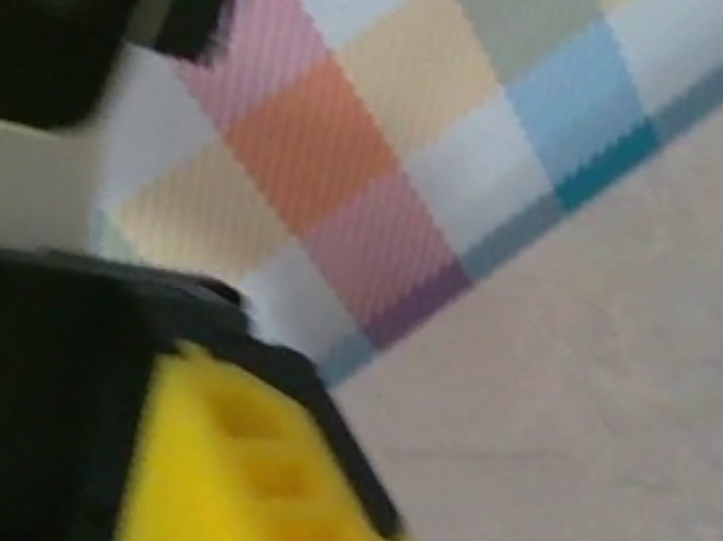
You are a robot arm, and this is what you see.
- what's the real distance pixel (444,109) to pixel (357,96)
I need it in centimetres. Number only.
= 6.3
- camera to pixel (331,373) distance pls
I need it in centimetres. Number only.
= 77.2
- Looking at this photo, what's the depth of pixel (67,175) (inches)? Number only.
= 6.1
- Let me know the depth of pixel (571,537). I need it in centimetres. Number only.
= 48.8
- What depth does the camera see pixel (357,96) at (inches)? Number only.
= 27.6
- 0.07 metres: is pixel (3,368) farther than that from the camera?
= Yes
